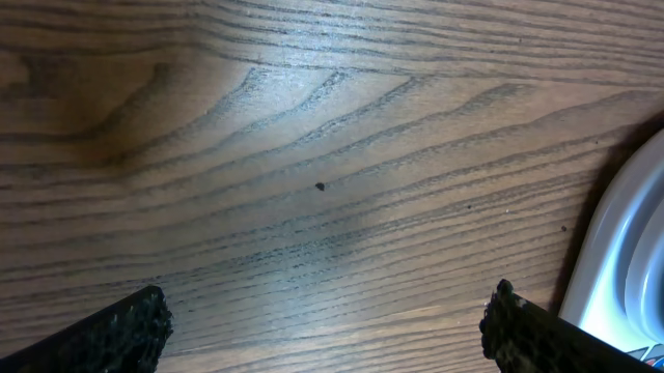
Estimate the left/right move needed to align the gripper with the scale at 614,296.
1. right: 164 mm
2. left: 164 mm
1
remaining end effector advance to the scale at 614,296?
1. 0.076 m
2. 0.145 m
1
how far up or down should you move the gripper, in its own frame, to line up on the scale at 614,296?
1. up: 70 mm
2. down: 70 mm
2
